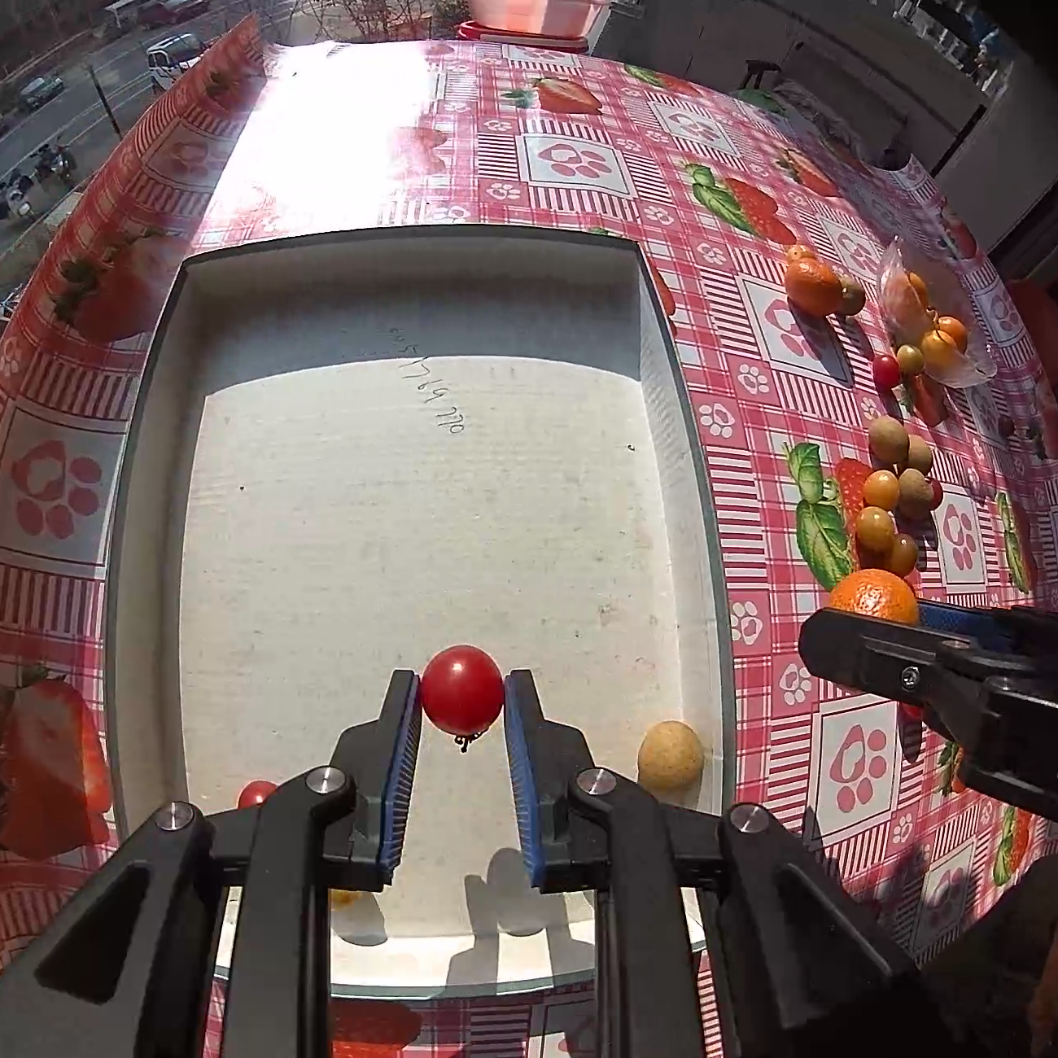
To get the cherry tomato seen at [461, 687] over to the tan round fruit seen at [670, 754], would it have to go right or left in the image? right
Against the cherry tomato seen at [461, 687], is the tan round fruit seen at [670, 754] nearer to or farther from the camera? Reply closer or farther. farther
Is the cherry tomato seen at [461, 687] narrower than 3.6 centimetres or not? Yes.
